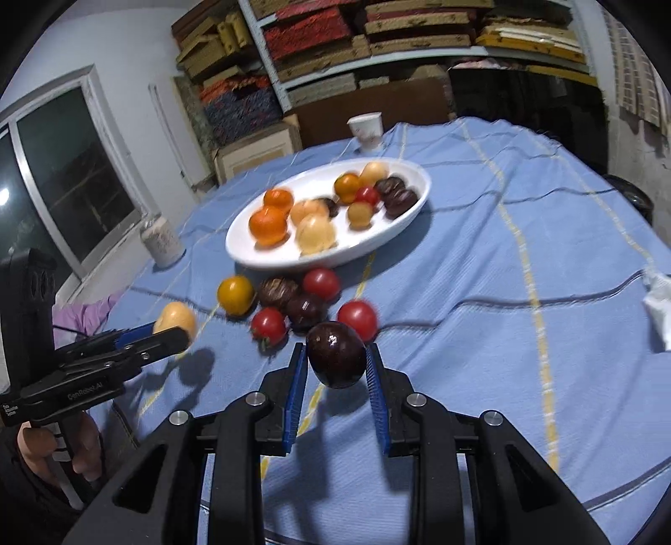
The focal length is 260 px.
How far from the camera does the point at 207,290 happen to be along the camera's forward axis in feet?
0.949

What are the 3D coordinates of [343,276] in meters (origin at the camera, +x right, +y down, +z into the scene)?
(0.006, -0.009, 0.237)

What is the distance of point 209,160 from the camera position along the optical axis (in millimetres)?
1470

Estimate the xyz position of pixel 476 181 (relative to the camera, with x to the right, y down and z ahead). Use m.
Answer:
(0.186, -0.139, 0.289)

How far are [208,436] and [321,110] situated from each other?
150.7 centimetres

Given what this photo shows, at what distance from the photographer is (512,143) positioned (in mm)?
365

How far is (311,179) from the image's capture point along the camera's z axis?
388 millimetres

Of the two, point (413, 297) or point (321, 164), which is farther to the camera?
point (321, 164)

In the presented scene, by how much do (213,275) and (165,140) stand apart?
1.493 metres

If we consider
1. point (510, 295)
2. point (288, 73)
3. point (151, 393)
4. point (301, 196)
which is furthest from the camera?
point (288, 73)

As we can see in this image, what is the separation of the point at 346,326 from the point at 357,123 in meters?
0.502

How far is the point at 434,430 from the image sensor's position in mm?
60

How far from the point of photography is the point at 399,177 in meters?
0.291

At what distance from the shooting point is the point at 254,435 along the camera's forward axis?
62 mm

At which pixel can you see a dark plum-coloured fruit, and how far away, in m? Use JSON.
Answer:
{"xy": [336, 359], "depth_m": 0.110}

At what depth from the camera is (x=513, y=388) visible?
0.383 ft

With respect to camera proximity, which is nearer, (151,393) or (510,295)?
(510,295)

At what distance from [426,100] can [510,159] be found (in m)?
1.037
